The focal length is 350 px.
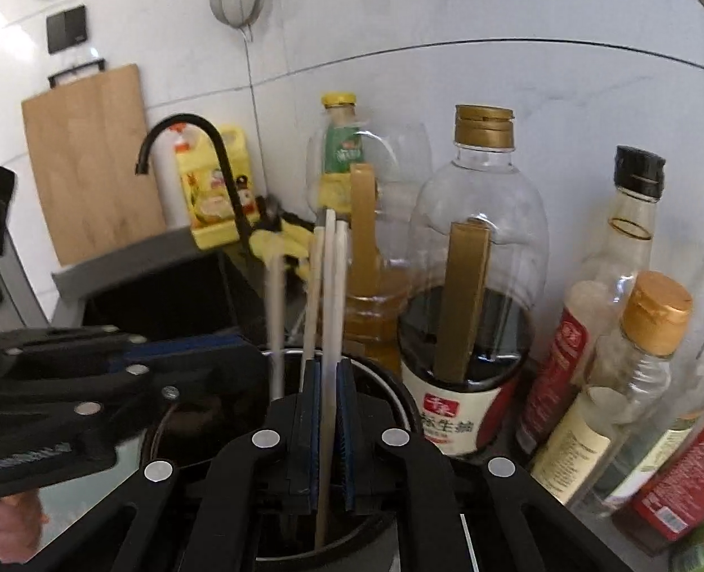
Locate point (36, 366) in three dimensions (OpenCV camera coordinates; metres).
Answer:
(-0.130, 0.034, 0.097)

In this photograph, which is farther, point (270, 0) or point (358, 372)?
point (270, 0)

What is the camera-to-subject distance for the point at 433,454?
73 mm

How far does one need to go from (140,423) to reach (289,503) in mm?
55

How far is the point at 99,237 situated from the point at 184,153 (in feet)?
0.802

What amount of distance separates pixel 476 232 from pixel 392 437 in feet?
0.374

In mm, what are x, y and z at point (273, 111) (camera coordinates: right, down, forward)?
(-141, -330, 585)

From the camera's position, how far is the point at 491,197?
17.3 cm

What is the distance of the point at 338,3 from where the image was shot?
32.2 centimetres

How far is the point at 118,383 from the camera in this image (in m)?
0.085

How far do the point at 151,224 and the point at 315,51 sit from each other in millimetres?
466

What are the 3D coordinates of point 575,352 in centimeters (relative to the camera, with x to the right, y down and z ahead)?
(13.5, 3.9, 17.4)

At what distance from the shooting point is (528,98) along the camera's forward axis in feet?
0.689

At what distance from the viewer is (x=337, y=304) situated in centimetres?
14.1

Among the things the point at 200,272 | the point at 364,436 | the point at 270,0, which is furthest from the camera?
the point at 200,272

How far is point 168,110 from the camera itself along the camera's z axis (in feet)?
1.840

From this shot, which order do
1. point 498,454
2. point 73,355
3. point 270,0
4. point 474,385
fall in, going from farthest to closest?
point 270,0, point 498,454, point 474,385, point 73,355

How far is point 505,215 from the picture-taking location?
17.0cm

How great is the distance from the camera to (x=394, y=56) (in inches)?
11.80

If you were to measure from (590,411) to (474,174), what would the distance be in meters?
0.141

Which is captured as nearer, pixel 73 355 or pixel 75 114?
pixel 73 355

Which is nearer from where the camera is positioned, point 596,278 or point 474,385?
point 596,278

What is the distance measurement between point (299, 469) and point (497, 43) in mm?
298
